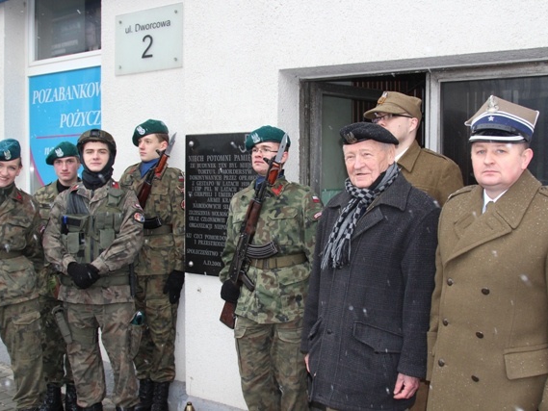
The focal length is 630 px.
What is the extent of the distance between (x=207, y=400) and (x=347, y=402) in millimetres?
2326

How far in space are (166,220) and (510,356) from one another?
10.5 feet

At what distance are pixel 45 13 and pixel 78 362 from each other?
167 inches

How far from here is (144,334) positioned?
502 cm

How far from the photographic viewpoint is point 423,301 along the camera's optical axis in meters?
2.66

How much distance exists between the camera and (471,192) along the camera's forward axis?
2.62m

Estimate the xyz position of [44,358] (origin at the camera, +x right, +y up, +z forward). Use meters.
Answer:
(-1.82, -1.22, 4.95)

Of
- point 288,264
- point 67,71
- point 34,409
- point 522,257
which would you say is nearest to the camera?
point 522,257

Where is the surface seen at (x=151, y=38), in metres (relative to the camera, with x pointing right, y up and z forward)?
(-1.03, 1.41, 5.25)

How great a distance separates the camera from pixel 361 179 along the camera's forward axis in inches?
112

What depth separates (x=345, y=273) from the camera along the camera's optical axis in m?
2.82

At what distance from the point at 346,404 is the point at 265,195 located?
152 cm

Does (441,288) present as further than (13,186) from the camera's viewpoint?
No

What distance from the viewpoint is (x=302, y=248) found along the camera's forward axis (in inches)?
150

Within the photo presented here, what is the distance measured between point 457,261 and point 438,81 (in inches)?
76.6

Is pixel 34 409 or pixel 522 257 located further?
pixel 34 409

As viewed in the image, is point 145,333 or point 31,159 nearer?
point 145,333

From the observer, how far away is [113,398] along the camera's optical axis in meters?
4.35

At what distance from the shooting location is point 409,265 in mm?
2688

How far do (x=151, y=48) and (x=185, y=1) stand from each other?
59 centimetres

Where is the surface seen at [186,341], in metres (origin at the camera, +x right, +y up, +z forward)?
(-0.69, -1.06, 4.89)

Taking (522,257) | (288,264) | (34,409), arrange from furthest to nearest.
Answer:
(34,409), (288,264), (522,257)

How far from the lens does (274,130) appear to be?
3.89 meters
